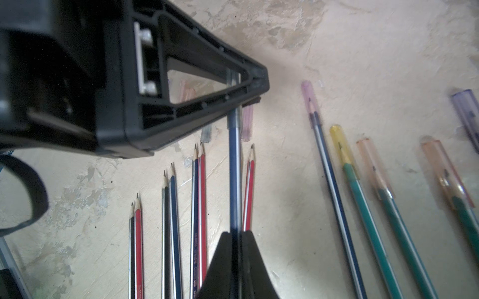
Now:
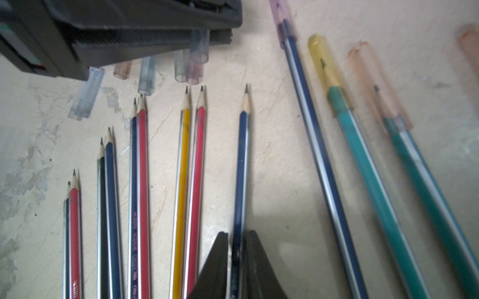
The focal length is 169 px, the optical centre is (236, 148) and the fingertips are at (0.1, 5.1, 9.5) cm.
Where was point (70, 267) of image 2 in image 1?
[136, 274]
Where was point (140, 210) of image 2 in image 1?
[201, 233]
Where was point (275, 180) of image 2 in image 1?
[306, 220]
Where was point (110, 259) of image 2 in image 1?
[173, 269]
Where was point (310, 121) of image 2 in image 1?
[332, 183]
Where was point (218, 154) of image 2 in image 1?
[263, 195]
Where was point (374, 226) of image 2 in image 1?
[372, 256]
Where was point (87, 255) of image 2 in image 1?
[148, 265]
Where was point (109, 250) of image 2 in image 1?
[172, 262]
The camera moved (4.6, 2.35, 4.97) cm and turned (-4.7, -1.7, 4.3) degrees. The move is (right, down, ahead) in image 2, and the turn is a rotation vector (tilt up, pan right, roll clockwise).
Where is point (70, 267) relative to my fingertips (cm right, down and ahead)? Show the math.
Match in image 1: (136, 274)
Lens distortion: small
Corrected for the turn = (136, 274) rotated by (4.7, 1.7, -4.3) degrees = (156, 258)
Shift in x = 156 - 70 = 86 px
Pixels from centre = 156 - 236 = -80 px
Depth = (focal length * move right - pixels from centre * move ahead) / shift = (169 * 4.6 - (-80) * 4.97) / 86 = (777.4 - (-397.6)) / 86 = 1175 / 86 = 13.7 cm
Right of the camera: about -13.5 cm
Down from the camera: about 9.1 cm
Offset = (right, down, depth) - fingertips = (-13.5, 9.1, 13.7) - (0.1, 5.1, 9.5) = (-13.6, 4.0, 4.2) cm
Between the fingers? no
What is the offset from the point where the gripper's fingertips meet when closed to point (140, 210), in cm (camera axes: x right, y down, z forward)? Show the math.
Match in image 1: (201, 233)
Lens distortion: small
Corrected for the turn = (201, 233) rotated by (4.7, 1.7, -4.3) degrees = (213, 218)
Shift in x = 213 - 140 = 73 px
Pixels from centre = 213 - 236 = -23 px
Depth = (focal length * move right - pixels from centre * move ahead) / shift = (169 * 4.6 - (-23) * 4.97) / 73 = (777.4 - (-114.31)) / 73 = 891.71 / 73 = 12.2 cm
Right of the camera: about -7.0 cm
Down from the camera: about 4.2 cm
Offset = (right, down, depth) - fingertips = (-7.0, 4.2, 12.2) - (0.1, 5.1, 9.5) = (-7.1, -0.9, 2.7) cm
Between the fingers? no
